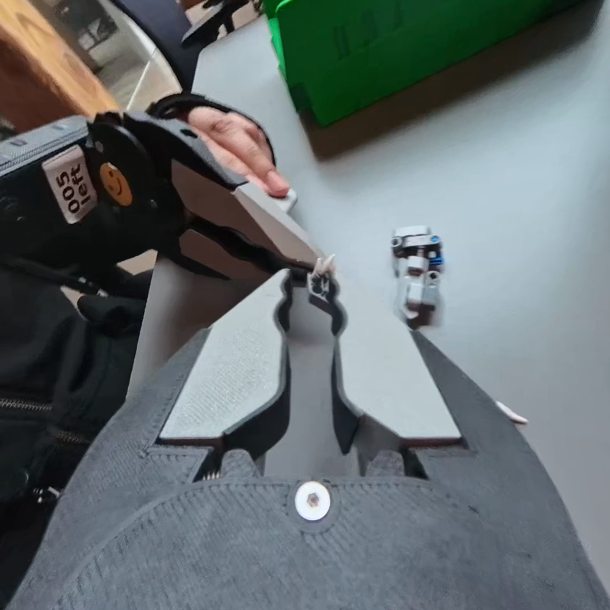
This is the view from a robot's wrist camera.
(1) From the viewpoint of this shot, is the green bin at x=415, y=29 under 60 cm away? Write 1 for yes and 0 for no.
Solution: 1
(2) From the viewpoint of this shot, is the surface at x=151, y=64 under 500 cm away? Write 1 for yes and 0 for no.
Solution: 1
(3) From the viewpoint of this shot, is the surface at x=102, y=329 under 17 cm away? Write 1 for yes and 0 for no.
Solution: 0
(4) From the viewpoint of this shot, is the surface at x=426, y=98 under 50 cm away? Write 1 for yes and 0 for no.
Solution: 1
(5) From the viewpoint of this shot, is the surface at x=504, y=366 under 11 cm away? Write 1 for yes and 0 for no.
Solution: 0
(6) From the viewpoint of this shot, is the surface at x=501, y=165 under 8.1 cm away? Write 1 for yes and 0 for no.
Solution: 0
